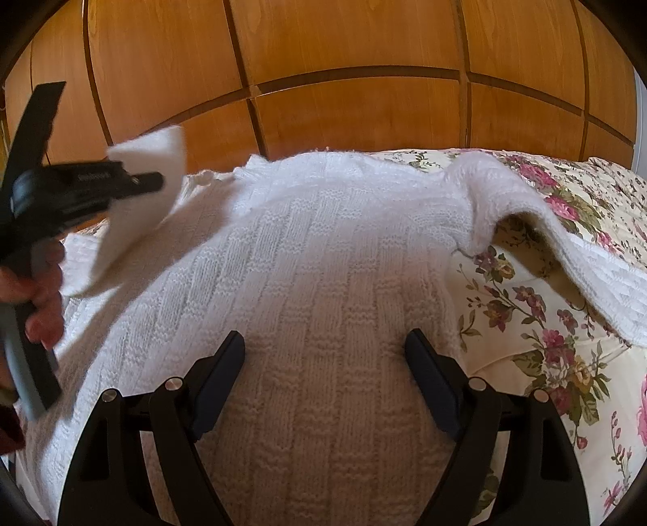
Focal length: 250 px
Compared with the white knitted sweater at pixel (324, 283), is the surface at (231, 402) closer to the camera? yes
